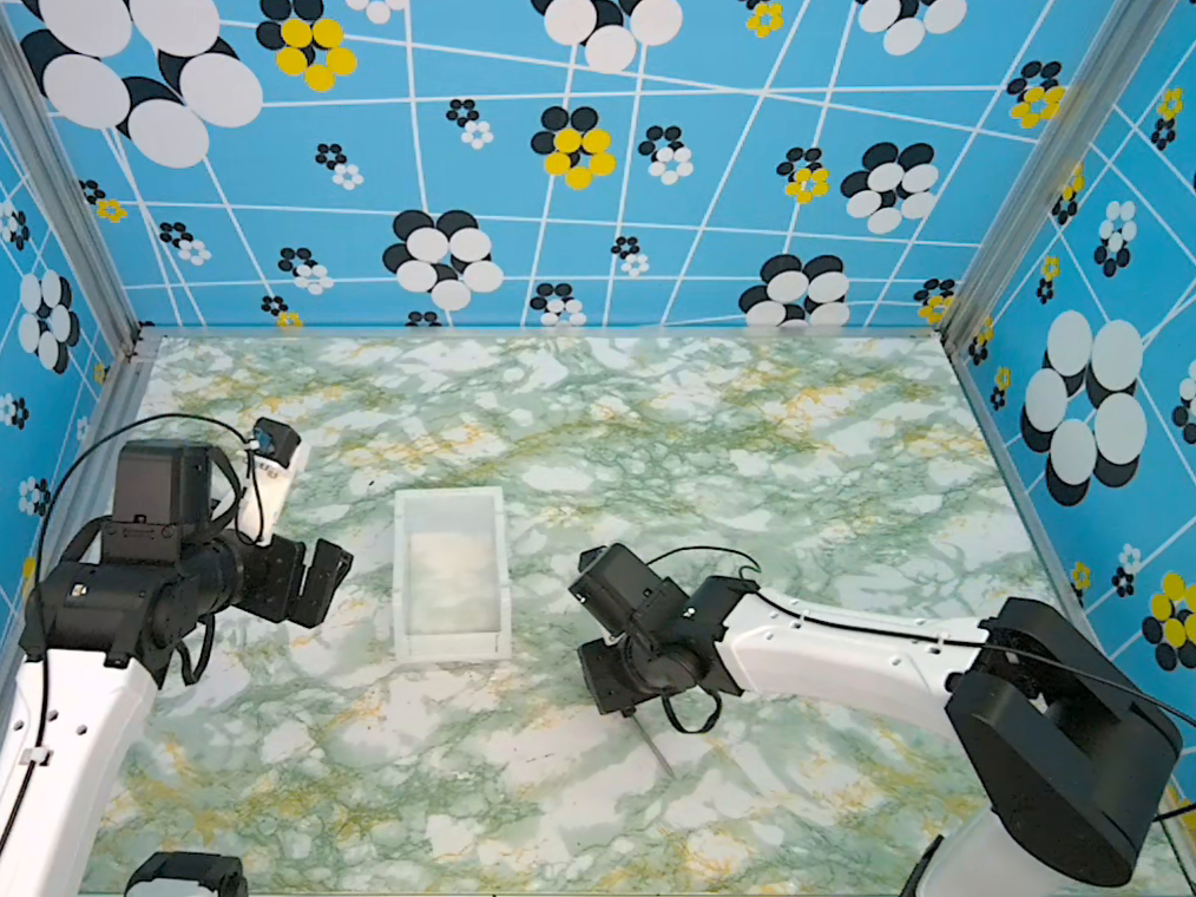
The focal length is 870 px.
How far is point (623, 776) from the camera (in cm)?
85.0
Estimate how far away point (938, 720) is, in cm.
50.3
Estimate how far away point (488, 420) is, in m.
1.131
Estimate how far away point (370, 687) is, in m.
0.908
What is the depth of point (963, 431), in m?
1.113
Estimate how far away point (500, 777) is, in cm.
84.7
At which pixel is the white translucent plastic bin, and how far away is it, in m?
(453, 578), 0.982 m
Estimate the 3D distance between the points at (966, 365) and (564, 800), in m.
0.861
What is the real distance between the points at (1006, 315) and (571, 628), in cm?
74.1
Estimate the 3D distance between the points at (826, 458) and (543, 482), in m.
0.359
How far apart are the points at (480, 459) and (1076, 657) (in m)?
0.699
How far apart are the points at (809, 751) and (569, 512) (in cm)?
35.7
